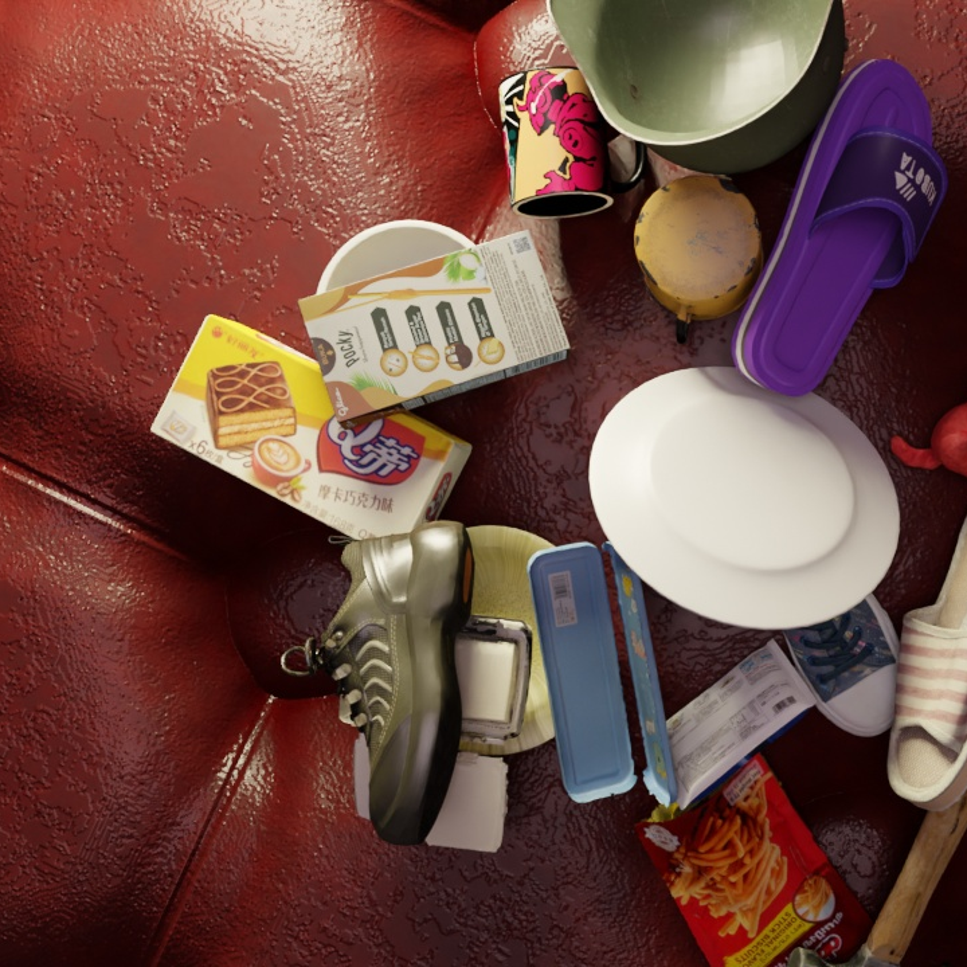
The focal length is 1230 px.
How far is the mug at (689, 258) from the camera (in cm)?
96.9
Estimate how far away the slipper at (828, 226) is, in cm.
94.0
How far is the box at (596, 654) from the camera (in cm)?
94.9
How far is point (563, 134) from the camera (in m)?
0.95
